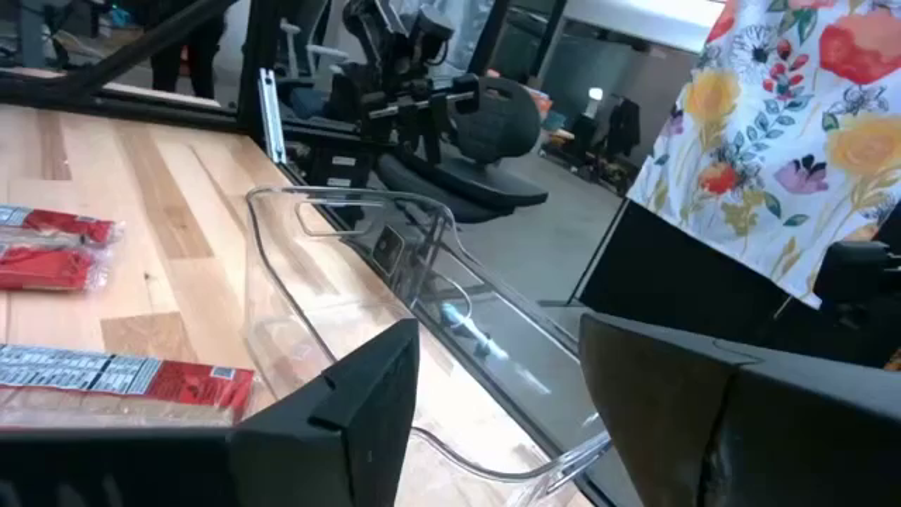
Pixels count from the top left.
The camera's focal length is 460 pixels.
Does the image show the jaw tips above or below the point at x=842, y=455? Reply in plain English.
In the image, the jaw tips are above the point at x=842, y=455.
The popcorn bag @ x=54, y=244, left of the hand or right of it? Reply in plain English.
It's left for the popcorn bag @ x=54, y=244.
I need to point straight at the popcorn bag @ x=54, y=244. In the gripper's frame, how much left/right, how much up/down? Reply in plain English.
The gripper should go 33.3 cm left and 5.8 cm down.
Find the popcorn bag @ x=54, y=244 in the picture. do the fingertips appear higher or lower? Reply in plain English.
The fingertips are lower in the picture.
